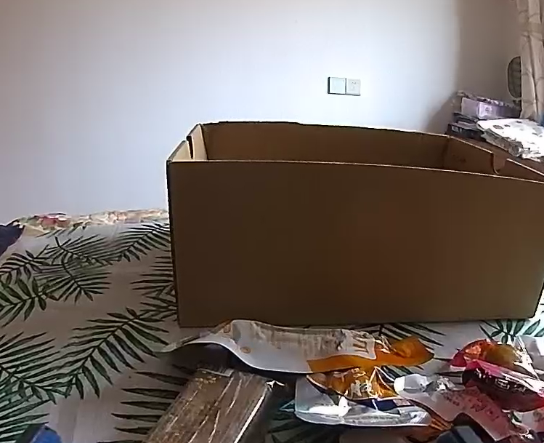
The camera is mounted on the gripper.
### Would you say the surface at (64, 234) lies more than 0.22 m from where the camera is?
yep

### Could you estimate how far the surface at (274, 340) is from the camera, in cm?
26 cm

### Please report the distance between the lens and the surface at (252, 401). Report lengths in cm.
21 cm

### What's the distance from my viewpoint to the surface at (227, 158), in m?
0.50 m

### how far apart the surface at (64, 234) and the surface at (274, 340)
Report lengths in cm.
36 cm

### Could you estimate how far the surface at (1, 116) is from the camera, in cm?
190 cm

